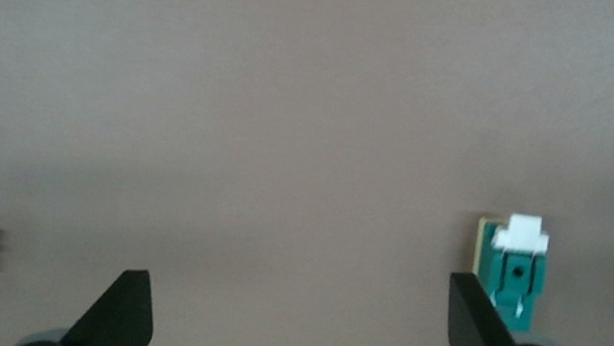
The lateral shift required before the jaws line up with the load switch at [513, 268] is 0.149 m to the right.
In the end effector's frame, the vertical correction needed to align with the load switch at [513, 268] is 0.078 m down.
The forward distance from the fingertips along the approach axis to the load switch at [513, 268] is 0.214 m.
